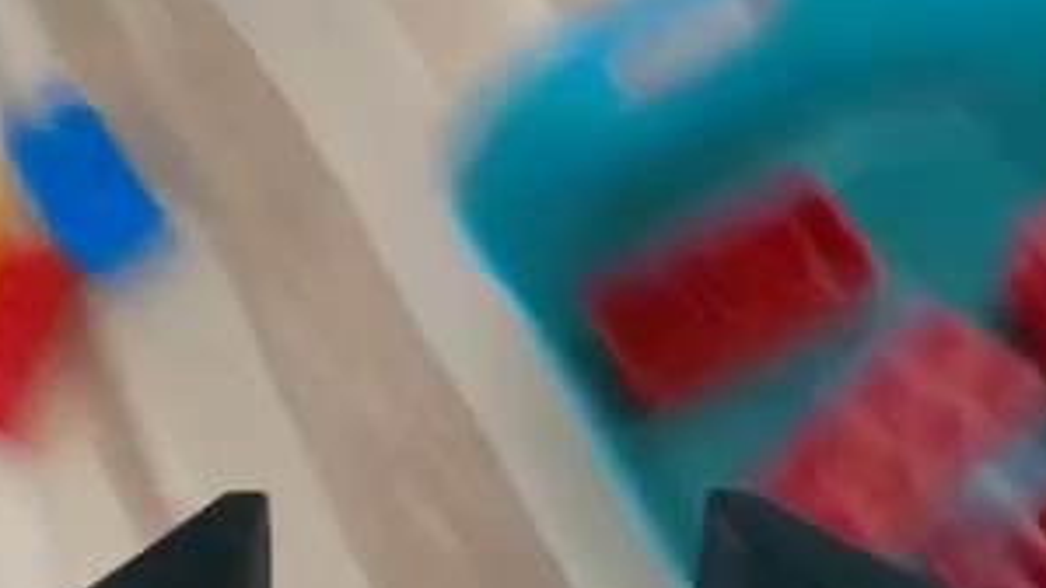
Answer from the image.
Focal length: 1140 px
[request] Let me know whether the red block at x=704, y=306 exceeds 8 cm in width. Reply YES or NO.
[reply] NO
